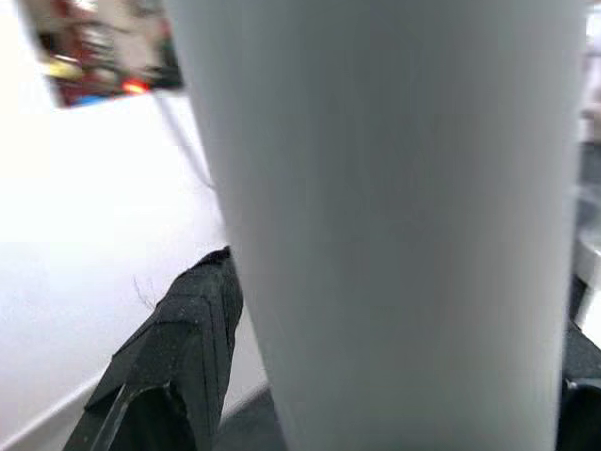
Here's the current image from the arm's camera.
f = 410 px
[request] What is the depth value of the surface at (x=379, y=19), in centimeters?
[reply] approximately 4 centimeters
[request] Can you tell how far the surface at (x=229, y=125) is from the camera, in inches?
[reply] approximately 2 inches
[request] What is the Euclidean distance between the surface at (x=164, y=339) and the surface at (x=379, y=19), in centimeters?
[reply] approximately 6 centimeters
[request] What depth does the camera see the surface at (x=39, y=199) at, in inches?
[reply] approximately 39 inches
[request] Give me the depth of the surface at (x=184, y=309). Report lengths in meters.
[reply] approximately 0.07 meters
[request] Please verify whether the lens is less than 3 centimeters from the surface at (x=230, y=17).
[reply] no
